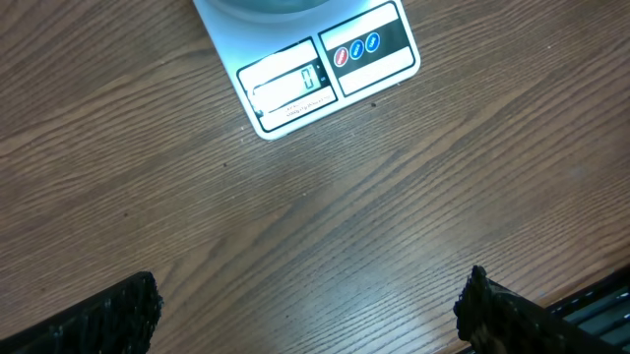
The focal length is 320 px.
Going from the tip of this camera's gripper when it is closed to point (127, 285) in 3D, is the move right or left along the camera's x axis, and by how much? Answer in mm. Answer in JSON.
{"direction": "left", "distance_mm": 48}

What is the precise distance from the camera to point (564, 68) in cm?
29.0

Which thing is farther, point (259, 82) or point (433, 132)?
point (433, 132)

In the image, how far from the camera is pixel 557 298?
0.31 m

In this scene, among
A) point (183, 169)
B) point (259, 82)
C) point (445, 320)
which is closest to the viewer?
point (259, 82)

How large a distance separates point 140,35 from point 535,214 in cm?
39.2

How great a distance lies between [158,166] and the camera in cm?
28.0

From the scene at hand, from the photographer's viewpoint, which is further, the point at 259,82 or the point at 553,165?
the point at 553,165

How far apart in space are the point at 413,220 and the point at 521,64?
17.2 cm

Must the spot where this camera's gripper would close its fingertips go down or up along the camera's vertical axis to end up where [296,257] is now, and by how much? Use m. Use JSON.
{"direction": "down", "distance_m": 0.039}

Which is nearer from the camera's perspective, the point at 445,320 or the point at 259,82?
the point at 259,82

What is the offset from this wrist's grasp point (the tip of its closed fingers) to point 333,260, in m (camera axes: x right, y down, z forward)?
(0.017, 0.042, 0.200)

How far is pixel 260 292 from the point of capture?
0.29 metres

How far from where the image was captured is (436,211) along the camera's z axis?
0.30m

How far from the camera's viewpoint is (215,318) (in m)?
0.29

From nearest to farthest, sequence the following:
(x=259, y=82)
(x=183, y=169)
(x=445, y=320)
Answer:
(x=259, y=82) < (x=183, y=169) < (x=445, y=320)

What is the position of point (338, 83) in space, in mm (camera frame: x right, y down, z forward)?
(18, -79, 266)

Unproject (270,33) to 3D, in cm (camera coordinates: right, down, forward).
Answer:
(-3.6, -11.5, 25.4)

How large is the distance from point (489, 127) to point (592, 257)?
165 mm

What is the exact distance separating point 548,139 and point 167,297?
0.38m

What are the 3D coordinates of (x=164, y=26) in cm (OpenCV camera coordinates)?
(-12.9, -13.0, 27.1)

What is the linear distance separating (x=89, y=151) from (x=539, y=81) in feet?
1.34

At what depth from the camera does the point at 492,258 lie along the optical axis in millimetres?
303

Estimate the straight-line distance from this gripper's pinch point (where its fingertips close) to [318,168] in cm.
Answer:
19.7

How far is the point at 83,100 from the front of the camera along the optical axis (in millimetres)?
273

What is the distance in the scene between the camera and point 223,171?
284 mm

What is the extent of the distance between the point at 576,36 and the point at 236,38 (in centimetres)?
30.2
